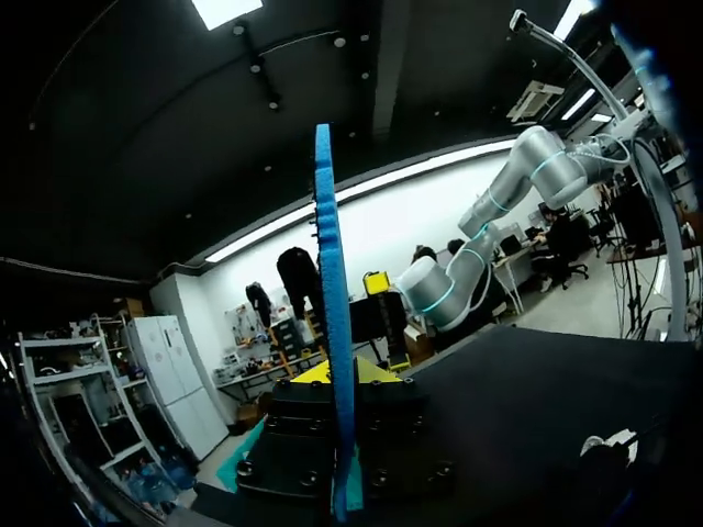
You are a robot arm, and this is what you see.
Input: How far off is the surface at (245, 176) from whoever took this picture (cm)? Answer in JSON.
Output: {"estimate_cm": 290.8}
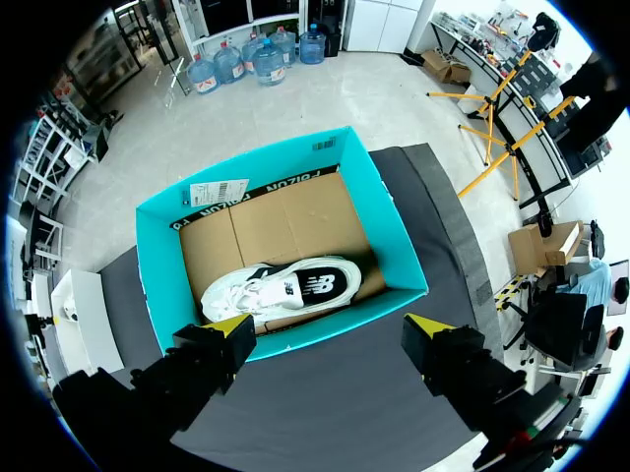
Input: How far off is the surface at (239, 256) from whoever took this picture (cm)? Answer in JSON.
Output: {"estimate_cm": 39.0}
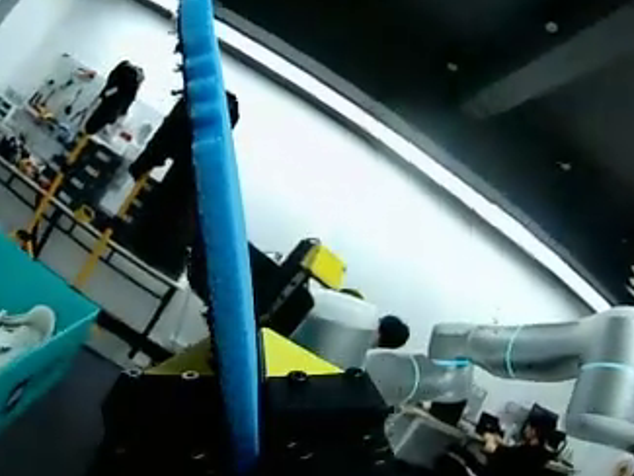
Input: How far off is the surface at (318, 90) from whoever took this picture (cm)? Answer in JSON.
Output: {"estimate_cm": 305.0}
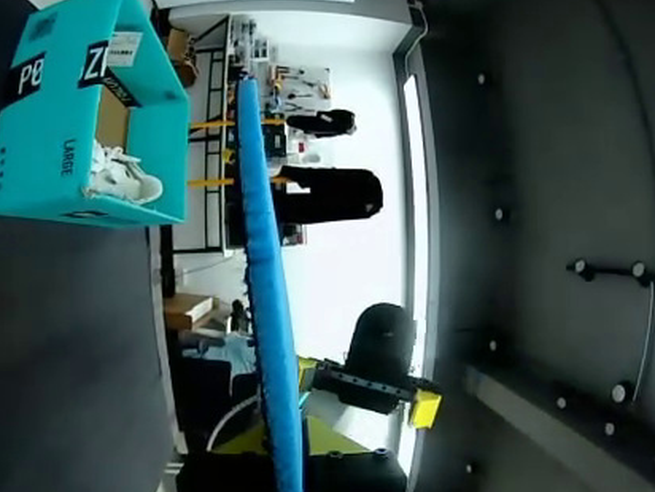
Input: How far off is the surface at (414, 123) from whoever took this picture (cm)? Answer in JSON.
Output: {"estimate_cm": 315.5}
